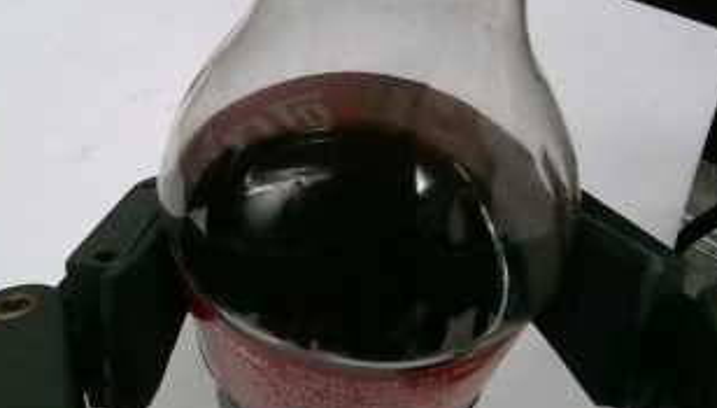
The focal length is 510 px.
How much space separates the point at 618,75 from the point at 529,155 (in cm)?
33.8

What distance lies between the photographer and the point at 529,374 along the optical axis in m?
0.216

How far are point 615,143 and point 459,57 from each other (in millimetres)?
289

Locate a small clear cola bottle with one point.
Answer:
(357,245)

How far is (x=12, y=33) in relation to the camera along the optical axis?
0.315 m

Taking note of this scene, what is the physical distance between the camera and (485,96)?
65 mm

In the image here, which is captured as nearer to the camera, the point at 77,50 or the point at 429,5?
the point at 429,5

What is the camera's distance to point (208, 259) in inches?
2.81

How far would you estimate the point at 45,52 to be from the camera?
30.6 cm

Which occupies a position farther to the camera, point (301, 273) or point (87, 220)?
point (87, 220)

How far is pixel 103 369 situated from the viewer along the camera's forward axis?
0.074 meters

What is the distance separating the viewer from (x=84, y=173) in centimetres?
25.0

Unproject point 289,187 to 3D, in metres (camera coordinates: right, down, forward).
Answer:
(-0.009, -0.002, 0.066)

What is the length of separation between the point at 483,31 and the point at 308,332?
0.044m

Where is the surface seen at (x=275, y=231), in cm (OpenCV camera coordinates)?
(-1.1, 0.4, 6.7)

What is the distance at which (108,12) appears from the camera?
1.117 ft
